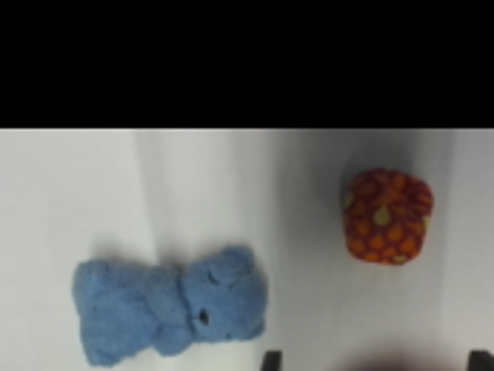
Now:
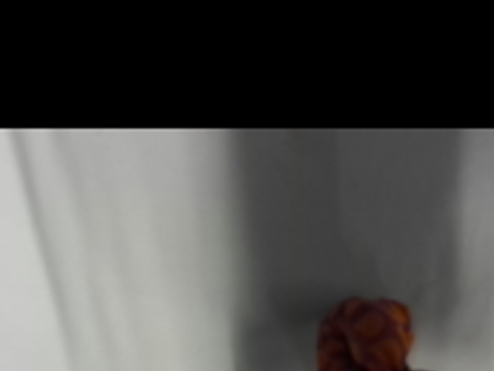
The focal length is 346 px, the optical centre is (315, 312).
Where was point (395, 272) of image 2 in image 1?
[412, 161]
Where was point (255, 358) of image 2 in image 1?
[319, 216]
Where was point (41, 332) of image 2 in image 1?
[186, 191]
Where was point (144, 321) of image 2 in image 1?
[250, 186]
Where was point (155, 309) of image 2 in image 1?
[258, 179]
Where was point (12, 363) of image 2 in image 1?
[166, 211]
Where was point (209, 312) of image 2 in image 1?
[292, 183]
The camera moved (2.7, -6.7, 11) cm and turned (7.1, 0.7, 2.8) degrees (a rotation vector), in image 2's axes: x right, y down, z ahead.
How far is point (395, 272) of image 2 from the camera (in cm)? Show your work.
Same point in image 1: (412, 161)
Lens distortion: small
Without the rotation = (412, 161) rotated by (-7.1, -0.7, -2.8) degrees = (397, 206)
Shift in y = 206 - 272 = -66 px
Pixels from centre = 206 - 312 = -106 px
Depth = (focal length * move down - pixels from centre * move ahead) / shift = (346 * (-6.7) - (-106) * 11) / (-66) = (-2318.2 - (-1166)) / (-66) = -1152.2 / (-66) = 17.5 cm
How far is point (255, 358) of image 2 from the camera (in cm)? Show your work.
Same point in image 1: (319, 216)
Lens distortion: small
Without the rotation = (319, 216) rotated by (-7.1, -0.7, -2.8) degrees = (311, 261)
Shift in y = 261 - 358 = -97 px
Pixels from centre = 261 - 312 = -51 px
Depth = (focal length * move down - pixels from centre * move ahead) / shift = (346 * (-6.7) - (-51) * 11) / (-97) = (-2318.2 - (-561)) / (-97) = -1757.2 / (-97) = 18.1 cm
